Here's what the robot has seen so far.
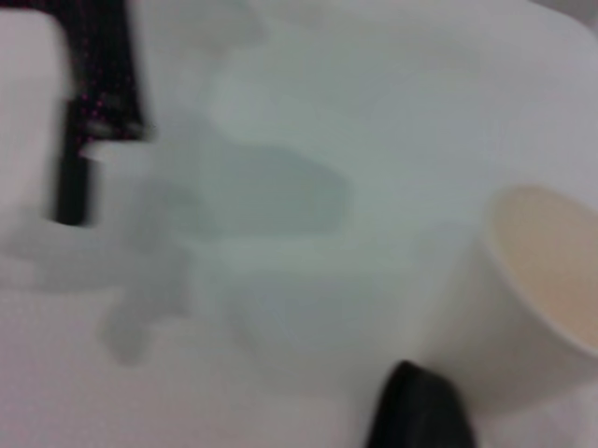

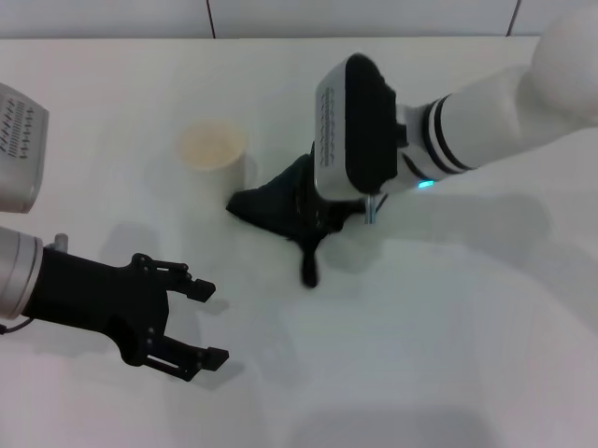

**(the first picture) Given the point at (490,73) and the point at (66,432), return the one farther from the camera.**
My answer is the point at (490,73).

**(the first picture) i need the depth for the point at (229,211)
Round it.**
The depth is 29 centimetres.

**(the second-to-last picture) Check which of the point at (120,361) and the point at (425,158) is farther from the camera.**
The point at (425,158), by depth.

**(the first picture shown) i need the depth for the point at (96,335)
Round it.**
About 23 centimetres.

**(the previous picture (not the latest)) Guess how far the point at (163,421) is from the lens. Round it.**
Maybe 22 centimetres.

